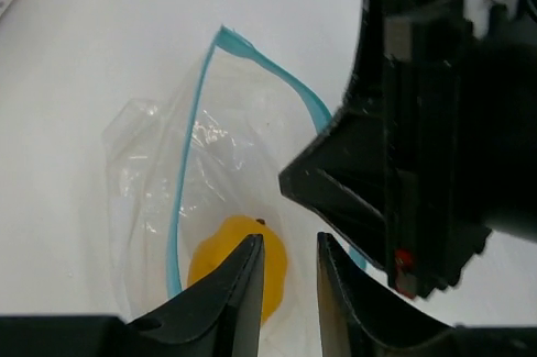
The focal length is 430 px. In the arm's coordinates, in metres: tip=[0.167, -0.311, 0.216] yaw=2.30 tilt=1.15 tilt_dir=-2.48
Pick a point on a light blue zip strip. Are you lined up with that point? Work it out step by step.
Light blue zip strip: pixel (228, 41)
Going straight down, the gripper lands at: (254, 281)
Error right in the picture ≈ -0.029 m
Error up in the picture ≈ 0.211 m
Picture right, in the arm's axes = (cos(yaw), sin(yaw)) = (cos(2.30), sin(2.30)) = (-0.666, 0.746)
Picture up, in the arm's axes = (-sin(yaw), cos(yaw)) = (-0.746, -0.666)
Move = error right × picture right + error up × picture up = -0.029 × (-0.666, 0.746) + 0.211 × (-0.746, -0.666) = (-0.138, -0.162) m
Target = tip + move = (0.167, -0.311) + (-0.138, -0.162) = (0.029, -0.473) m
Length of the move = √((-0.138)² + (-0.162)²) = 0.213 m
Lined up (within 0.02 m)? 0.213 ≥ 0.02, so no
